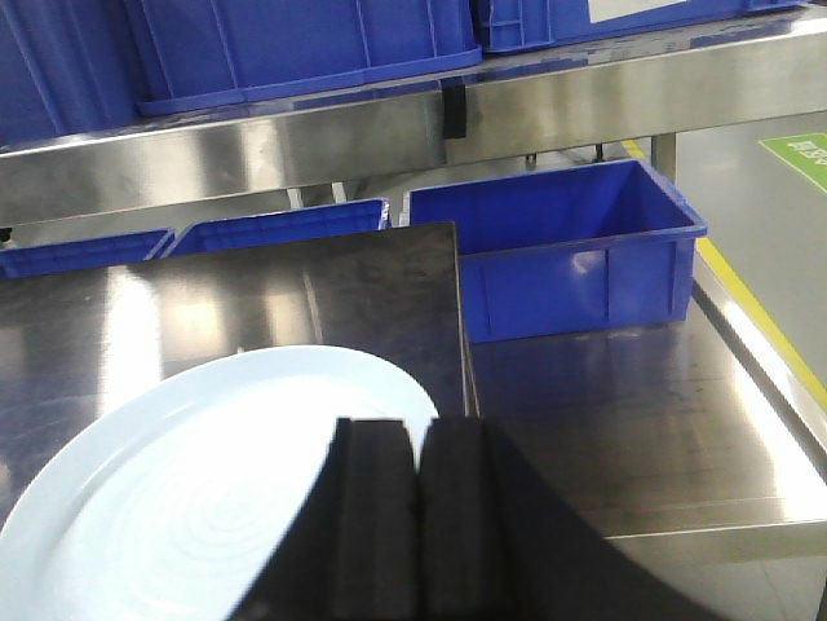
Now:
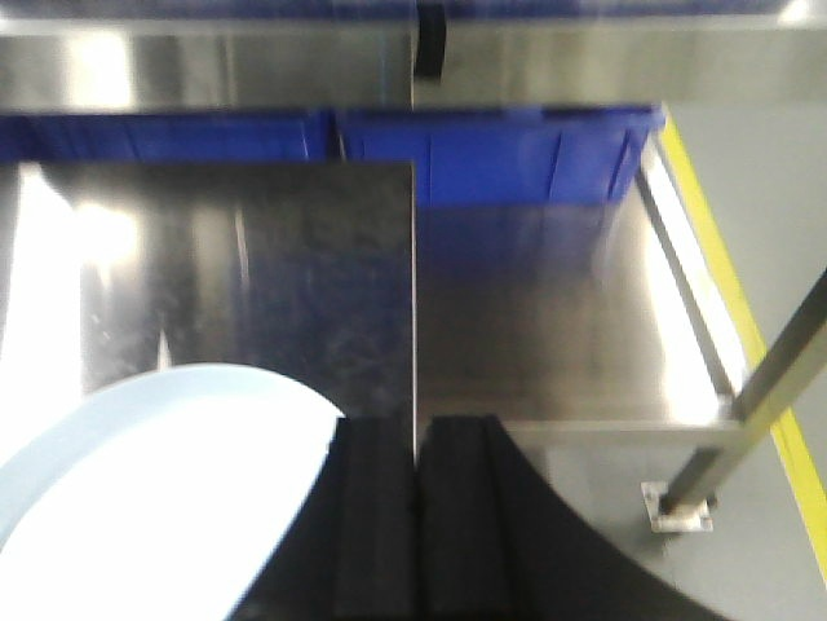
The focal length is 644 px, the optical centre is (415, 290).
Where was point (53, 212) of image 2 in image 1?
[137, 289]
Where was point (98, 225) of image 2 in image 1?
[174, 292]
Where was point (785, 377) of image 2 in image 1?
out of view
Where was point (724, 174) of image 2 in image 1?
[797, 305]
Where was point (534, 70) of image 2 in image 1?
[550, 116]
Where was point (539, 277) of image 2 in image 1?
[612, 393]
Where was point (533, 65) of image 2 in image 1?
[548, 111]
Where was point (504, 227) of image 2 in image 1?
[569, 352]
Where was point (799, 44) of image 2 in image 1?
[788, 56]
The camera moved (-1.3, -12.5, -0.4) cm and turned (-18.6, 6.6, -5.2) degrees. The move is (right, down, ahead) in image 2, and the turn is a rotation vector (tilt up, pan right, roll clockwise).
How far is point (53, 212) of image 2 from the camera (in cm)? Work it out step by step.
Match in image 1: (137, 289)
Lens distortion: small
With the camera's turn undone = (137, 289) rotated by (18.6, -6.6, 5.2) degrees = (33, 32)
Disparity in y = 32 - 212 = -180 px
Pixels from centre = 32 - 290 = -258 px
Depth = (focal length · move down - pixels from centre · move ahead) / disparity = (644 · (-12.5) - (-258) · (-0.4)) / (-180) = (-8050 - 103.2) / (-180) = -8153.2 / (-180) = 45.3 cm
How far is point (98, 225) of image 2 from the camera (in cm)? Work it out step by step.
Match in image 1: (174, 292)
Lens distortion: small
With the camera's turn undone = (174, 292) rotated by (18.6, -6.6, 5.2) degrees = (78, 41)
Disparity in y = 41 - 225 = -184 px
Pixels from centre = 41 - 290 = -249 px
Depth = (focal length · move down - pixels from centre · move ahead) / disparity = (644 · (-12.5) - (-249) · (-0.4)) / (-184) = (-8050 - 99.6) / (-184) = -8149.6 / (-184) = 44.3 cm
